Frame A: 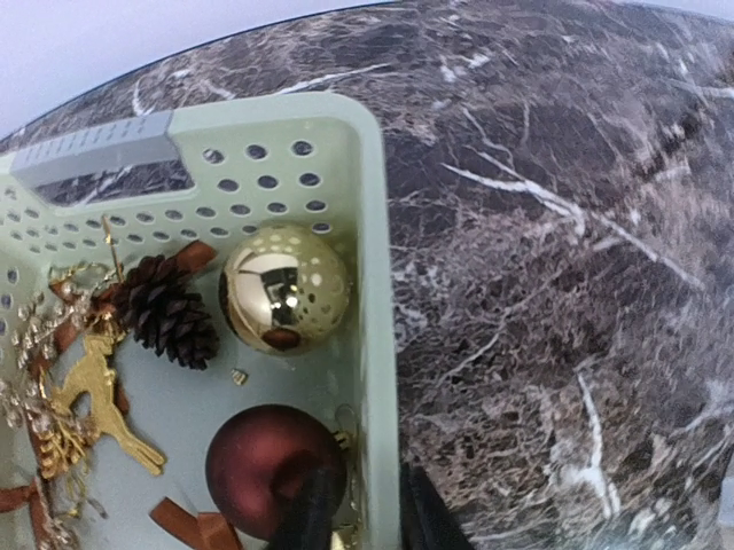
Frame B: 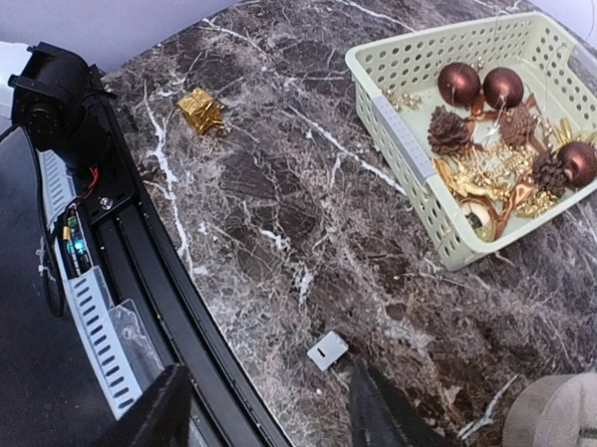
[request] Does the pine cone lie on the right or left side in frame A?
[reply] left
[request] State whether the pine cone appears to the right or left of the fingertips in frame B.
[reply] right
